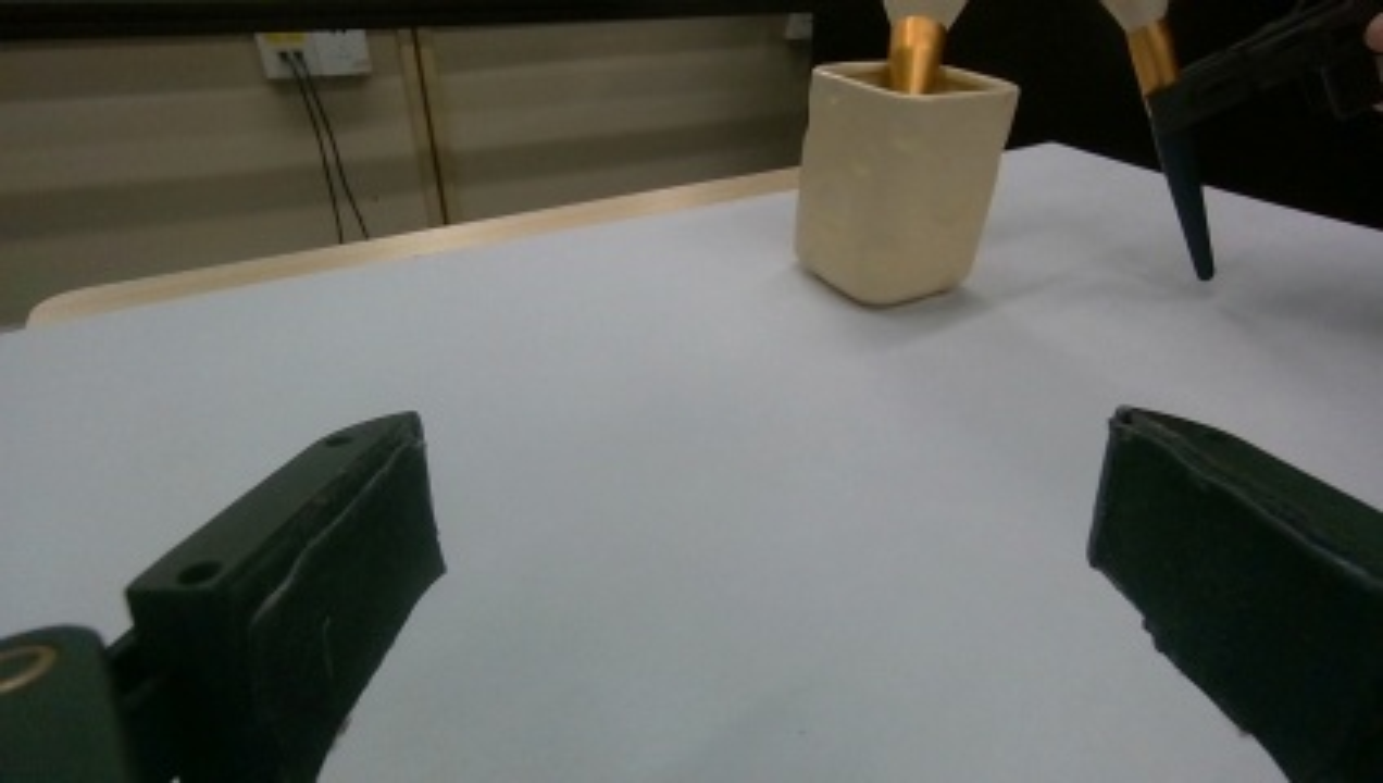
### Can I get the width of the cream square cup?
(1) 98 mm (2) 67 mm (3) 45 mm (4) 31 mm
1

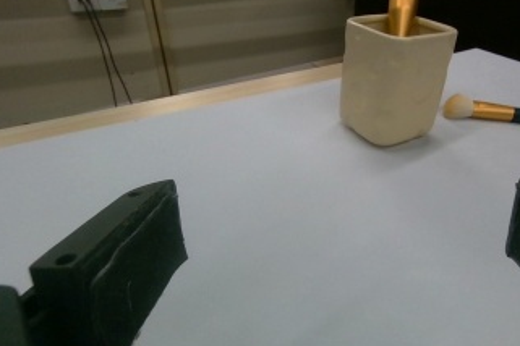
### Can I get the width of the cream holder?
(1) 47 mm (2) 96 mm (3) 23 mm
2

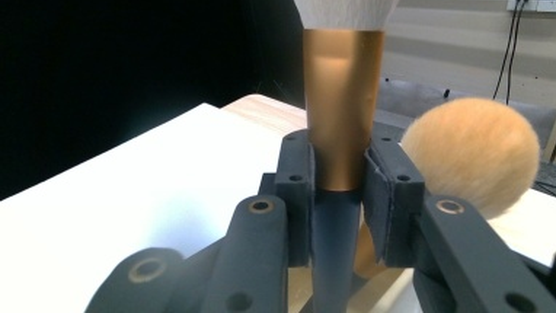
### Can I get the width of the copper ferrule at x=344, y=51?
16 mm.

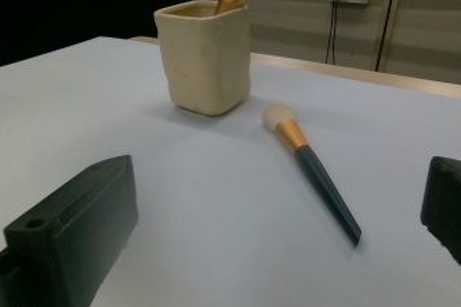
### Can I get the width of the cream ceramic cup?
(1) 237 mm (2) 59 mm (3) 149 mm (4) 94 mm
4

